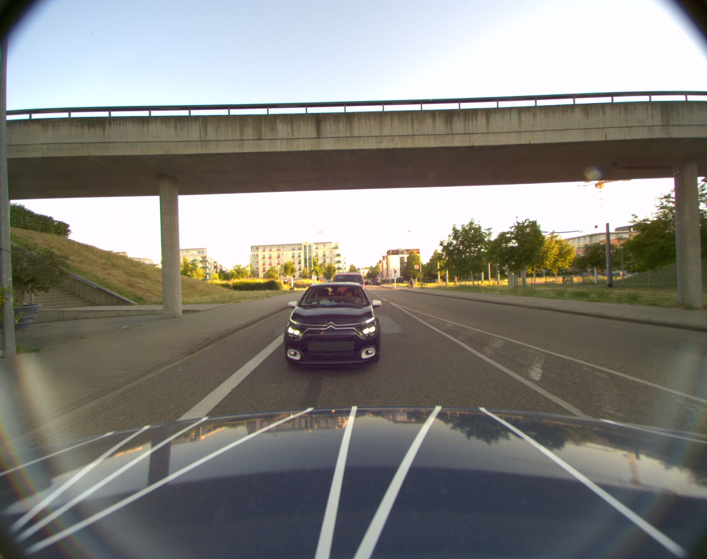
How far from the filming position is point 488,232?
26.0m

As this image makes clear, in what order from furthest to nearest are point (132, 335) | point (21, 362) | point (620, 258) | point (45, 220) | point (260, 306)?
point (620, 258) → point (45, 220) → point (260, 306) → point (132, 335) → point (21, 362)

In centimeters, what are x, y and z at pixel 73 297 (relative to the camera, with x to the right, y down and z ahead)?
(-1612, 85, 1423)

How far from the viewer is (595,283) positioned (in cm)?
2866

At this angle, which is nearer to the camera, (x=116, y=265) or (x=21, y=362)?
(x=21, y=362)

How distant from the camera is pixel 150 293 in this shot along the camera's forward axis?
57.3 ft

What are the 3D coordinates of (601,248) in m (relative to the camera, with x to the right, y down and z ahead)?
(28.12, -3.80, 28.26)

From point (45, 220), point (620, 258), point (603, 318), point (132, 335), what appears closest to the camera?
point (132, 335)

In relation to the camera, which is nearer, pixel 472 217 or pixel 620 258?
pixel 472 217

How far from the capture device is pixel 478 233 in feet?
84.3

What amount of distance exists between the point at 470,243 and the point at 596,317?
18.0 meters

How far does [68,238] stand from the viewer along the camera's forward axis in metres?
20.5

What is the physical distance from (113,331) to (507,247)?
24831 mm

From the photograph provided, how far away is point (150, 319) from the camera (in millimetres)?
10687

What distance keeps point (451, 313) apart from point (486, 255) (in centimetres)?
1332

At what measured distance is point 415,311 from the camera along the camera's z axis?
12.3m

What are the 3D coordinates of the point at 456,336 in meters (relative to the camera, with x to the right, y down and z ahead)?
(2.83, 1.50, 6.93)

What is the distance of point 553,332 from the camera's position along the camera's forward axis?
7.37 m

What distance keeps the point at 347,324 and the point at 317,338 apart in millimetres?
587

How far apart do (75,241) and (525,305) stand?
109ft

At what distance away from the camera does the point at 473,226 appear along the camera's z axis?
2887 centimetres

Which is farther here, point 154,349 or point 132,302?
point 132,302

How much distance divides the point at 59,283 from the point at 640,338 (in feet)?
61.0
